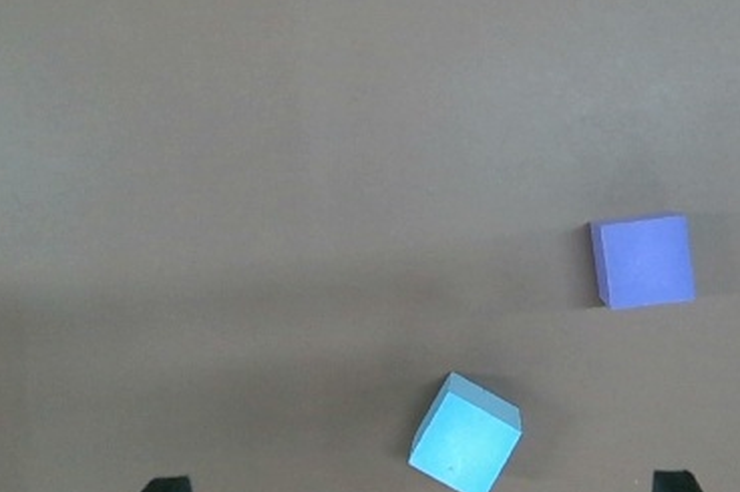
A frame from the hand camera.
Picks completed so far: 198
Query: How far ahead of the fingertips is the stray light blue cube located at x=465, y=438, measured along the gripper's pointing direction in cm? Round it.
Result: Roughly 37 cm
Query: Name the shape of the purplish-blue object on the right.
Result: A cube
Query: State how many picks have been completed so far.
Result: 198 picks have been completed so far.
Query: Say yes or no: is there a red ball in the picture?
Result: No, there isn't.
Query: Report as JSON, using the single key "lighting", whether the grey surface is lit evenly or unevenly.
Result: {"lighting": "uneven"}
